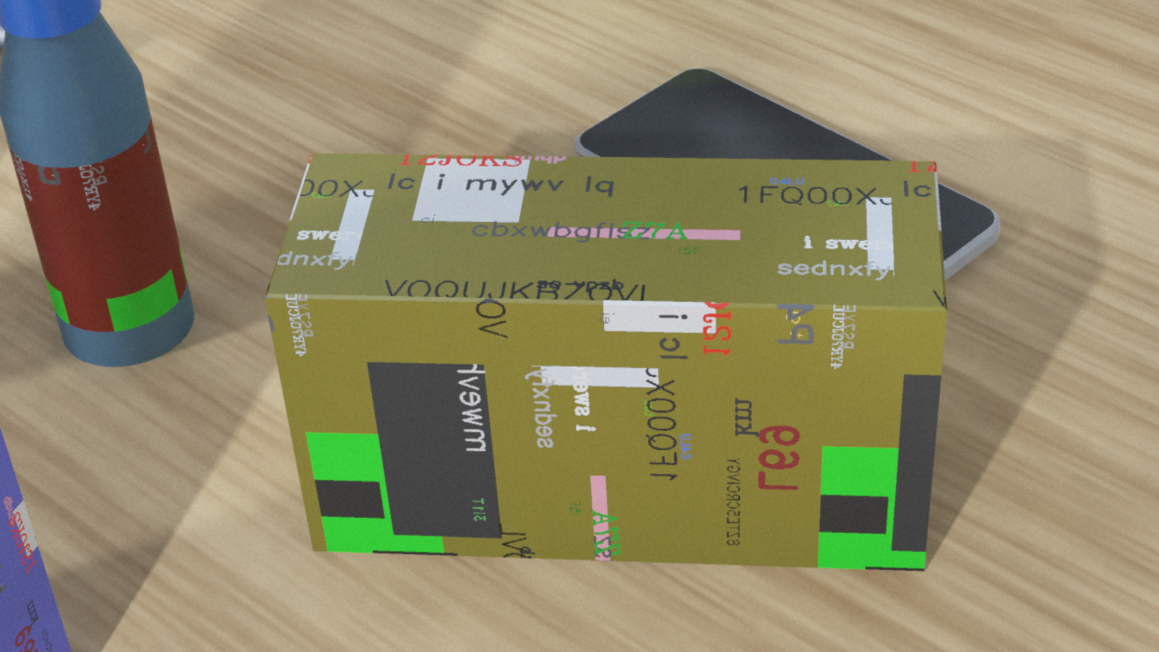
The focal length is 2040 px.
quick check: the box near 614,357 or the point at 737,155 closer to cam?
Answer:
The box near 614,357
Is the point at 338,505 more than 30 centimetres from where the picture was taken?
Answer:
Yes
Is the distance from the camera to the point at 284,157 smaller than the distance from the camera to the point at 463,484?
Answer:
No
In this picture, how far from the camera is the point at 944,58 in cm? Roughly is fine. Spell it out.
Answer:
Seventy-seven centimetres
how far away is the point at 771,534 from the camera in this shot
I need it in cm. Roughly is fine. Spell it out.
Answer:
Fifty-seven centimetres
